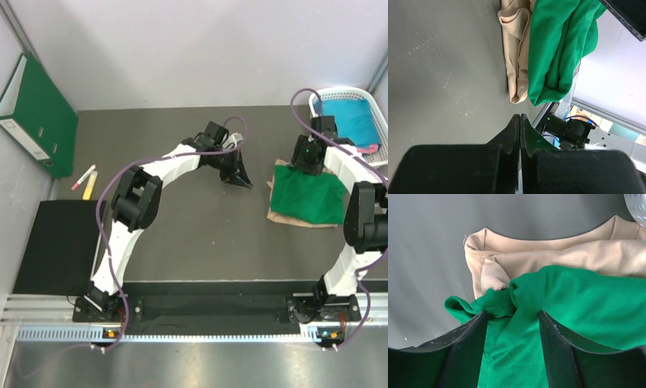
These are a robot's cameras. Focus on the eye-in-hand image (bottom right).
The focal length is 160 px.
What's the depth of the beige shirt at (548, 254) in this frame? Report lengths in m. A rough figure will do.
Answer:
0.18 meters
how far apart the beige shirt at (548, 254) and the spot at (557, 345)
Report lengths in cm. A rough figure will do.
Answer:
11 centimeters
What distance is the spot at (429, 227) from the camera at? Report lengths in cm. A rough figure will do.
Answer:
21 centimeters
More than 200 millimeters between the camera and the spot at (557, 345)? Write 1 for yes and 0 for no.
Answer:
0
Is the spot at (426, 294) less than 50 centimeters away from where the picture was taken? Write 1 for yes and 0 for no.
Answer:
1
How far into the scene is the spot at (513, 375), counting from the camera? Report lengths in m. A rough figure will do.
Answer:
0.18 meters
